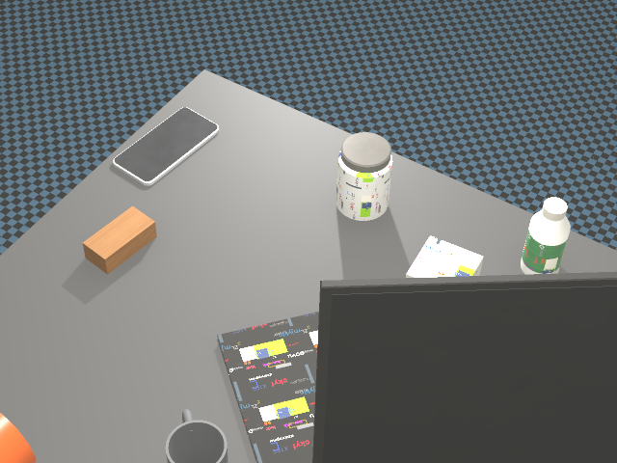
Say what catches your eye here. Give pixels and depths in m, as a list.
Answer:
- bottle (546,238): 1.459 m
- mug (196,442): 1.277 m

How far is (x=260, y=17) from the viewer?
3.098 m

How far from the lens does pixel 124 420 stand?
1359 millimetres

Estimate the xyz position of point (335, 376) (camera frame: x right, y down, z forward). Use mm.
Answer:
(23, 125, 984)

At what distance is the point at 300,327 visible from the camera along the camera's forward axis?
1.446 metres

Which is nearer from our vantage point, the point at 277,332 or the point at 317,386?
the point at 317,386

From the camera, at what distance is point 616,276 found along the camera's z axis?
90.8cm

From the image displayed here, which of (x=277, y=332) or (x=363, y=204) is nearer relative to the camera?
(x=277, y=332)

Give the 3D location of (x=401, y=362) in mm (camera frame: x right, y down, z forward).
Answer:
(79, 111, 973)

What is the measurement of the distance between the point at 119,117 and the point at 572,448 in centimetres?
193.1

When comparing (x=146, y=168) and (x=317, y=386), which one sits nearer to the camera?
(x=317, y=386)

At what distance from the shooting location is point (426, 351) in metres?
0.964

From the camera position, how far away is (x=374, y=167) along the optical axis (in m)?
1.507

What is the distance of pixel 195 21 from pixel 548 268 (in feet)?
5.924

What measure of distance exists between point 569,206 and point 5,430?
1892mm

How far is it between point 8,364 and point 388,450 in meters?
0.559

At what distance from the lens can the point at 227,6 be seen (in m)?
3.129

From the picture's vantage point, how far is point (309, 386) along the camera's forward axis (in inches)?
54.57
